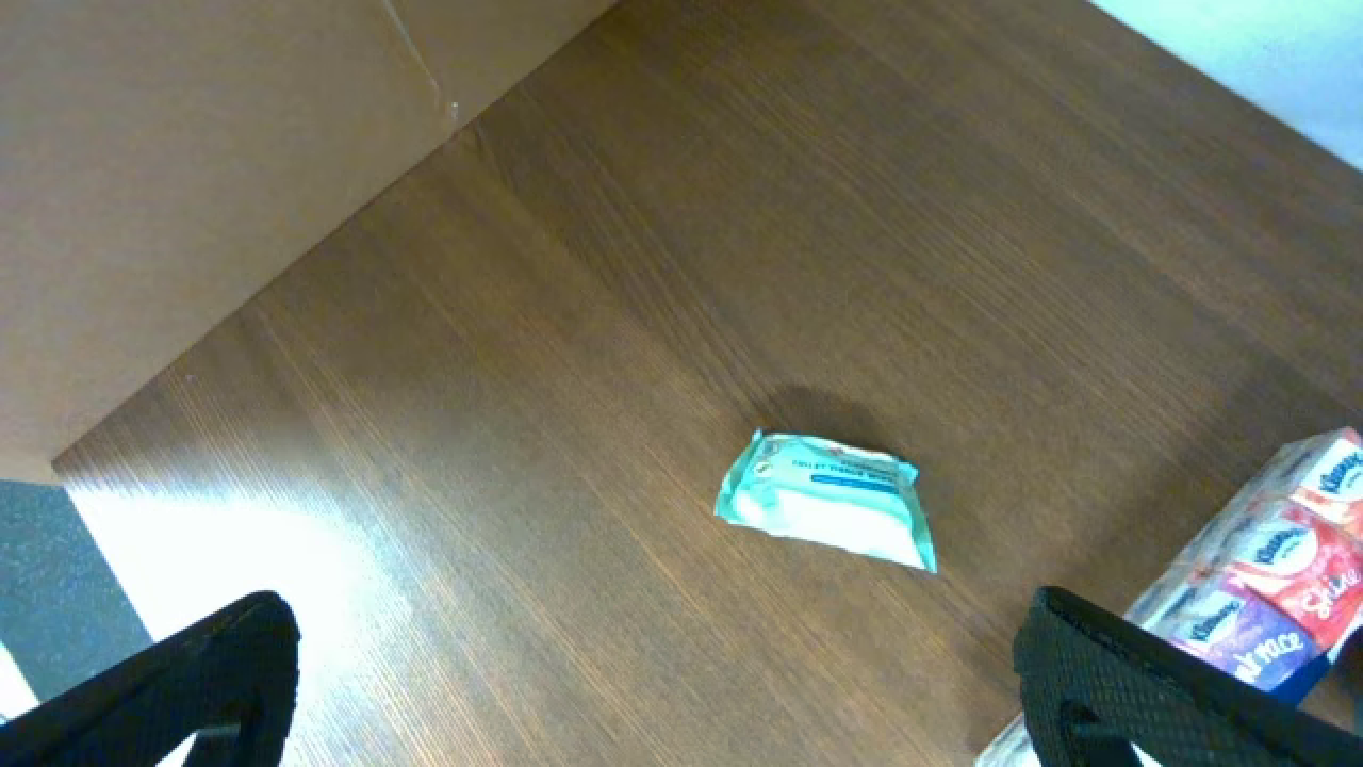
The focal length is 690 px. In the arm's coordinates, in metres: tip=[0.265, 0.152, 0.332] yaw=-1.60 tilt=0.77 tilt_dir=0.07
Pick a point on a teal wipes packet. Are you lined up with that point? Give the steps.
Teal wipes packet: at (820, 491)
Spot straight below the gripper: (731, 613)
Offset right in the picture: about 0.052 m
Offset up in the picture: about 0.067 m
Picture right, in the arm's axes = (cos(yaw), sin(yaw)) = (cos(-1.60), sin(-1.60)) = (-0.029, -1.000)
Picture up, in the arm's axes = (-sin(yaw), cos(yaw)) = (1.000, -0.029)
Move = offset right * picture right + offset up * picture up = 0.052 * (-0.029, -1.000) + 0.067 * (1.000, -0.029) = (0.065, -0.054) m
New position = tip + move = (0.265, 0.152) + (0.065, -0.054) = (0.330, 0.098) m
Length of the move = sqrt(0.065^2 + (-0.054)^2) = 0.085 m
Lined up (within 0.02 m)? 0.085 >= 0.02, so no
